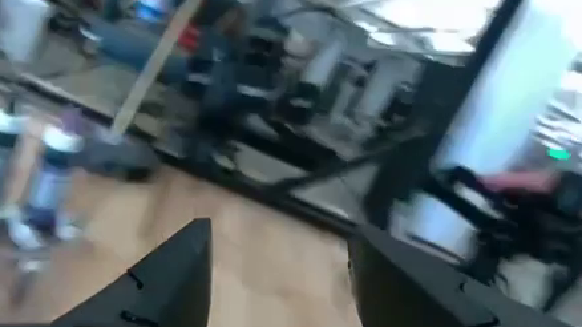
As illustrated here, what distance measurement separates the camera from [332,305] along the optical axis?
1.363 feet

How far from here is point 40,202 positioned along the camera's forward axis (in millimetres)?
332

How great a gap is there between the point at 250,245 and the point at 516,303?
379 millimetres

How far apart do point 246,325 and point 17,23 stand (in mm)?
3546

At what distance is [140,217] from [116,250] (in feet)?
0.19

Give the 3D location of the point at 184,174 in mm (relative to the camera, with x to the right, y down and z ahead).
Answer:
(-127, 14, 500)

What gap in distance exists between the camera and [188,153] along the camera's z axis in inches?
21.78

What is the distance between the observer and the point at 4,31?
300.6cm

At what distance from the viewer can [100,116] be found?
0.54m

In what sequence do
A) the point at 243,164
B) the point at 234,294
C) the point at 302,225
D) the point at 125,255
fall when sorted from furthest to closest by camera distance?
1. the point at 243,164
2. the point at 302,225
3. the point at 234,294
4. the point at 125,255

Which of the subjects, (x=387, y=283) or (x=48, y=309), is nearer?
(x=387, y=283)

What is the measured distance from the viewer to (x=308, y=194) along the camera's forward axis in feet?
2.07

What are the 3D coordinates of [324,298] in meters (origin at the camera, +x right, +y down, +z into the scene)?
(0.031, 0.130, 0.418)

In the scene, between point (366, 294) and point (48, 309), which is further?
point (48, 309)

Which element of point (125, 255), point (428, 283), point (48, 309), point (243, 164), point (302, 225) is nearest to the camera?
point (428, 283)

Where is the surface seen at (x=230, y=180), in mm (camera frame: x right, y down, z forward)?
(-79, 22, 549)

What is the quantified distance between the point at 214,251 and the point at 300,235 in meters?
0.14

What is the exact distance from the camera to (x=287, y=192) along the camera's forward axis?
0.60 meters

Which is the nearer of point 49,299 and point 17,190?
point 49,299

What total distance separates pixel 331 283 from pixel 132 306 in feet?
1.32

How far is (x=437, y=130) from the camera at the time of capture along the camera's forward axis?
0.70 meters

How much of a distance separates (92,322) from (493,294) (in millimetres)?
62

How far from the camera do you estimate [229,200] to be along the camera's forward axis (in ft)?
1.65
